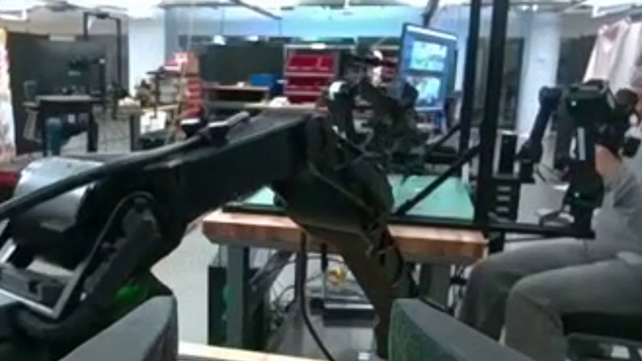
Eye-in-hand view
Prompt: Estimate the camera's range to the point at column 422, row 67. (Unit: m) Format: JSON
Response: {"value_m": 3.09}

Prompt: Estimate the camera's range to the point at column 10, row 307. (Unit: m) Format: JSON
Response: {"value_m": 0.29}

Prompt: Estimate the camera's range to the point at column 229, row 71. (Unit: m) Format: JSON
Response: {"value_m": 5.39}

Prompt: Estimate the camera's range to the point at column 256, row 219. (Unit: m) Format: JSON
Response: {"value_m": 1.82}

